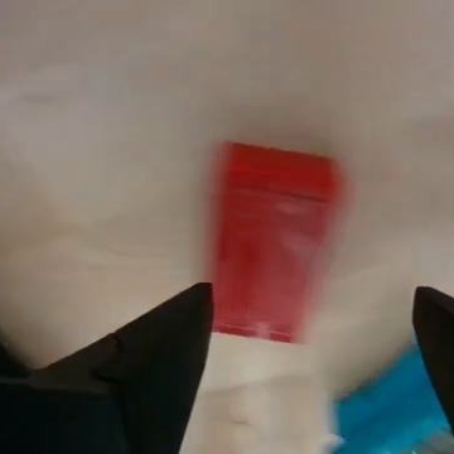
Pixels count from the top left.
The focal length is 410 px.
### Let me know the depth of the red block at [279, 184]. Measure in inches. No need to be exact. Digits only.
4

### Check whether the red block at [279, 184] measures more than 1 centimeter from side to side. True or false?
true

